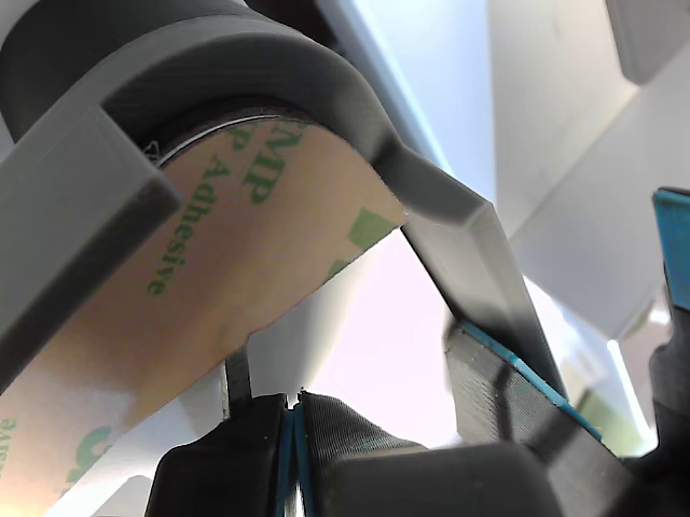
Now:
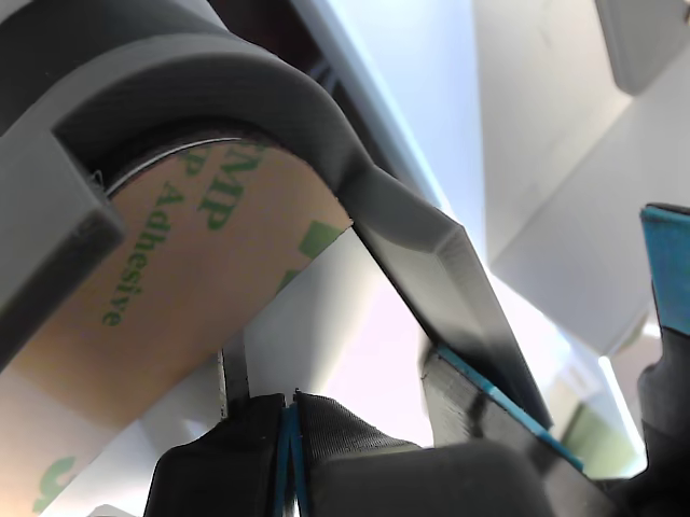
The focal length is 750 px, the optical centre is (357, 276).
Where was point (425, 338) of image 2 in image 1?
[449, 314]
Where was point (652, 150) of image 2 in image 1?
[659, 138]
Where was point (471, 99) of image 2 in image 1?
[484, 87]
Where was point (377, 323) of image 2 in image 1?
[405, 298]
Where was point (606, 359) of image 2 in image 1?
[615, 342]
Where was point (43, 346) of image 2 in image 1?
[88, 315]
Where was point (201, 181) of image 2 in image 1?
[246, 155]
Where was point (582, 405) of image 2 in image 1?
[589, 391]
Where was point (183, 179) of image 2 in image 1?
[230, 153]
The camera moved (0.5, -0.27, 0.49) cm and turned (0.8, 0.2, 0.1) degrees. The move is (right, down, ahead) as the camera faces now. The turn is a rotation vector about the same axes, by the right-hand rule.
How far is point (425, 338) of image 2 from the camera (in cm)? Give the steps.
Same point in image 1: (449, 314)
Lens distortion: small
Without the rotation = (449, 314) rotated by (-0.8, -0.2, -0.1) degrees = (446, 324)
Shift in x = 446 − 425 = 21 px
Pixels from centre = 446 − 357 = 89 px
Depth = (focal length × move right − pixels from centre × move ahead) / shift = (750 × 0.5 − 89 × 0.49) / 21 = (375 − 43.61) / 21 = 331.39 / 21 = 15.8 cm
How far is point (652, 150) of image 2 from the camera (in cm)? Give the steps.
Same point in image 1: (659, 138)
Lens distortion: too large to triangulate
Estimated depth ≈ 33.0 cm
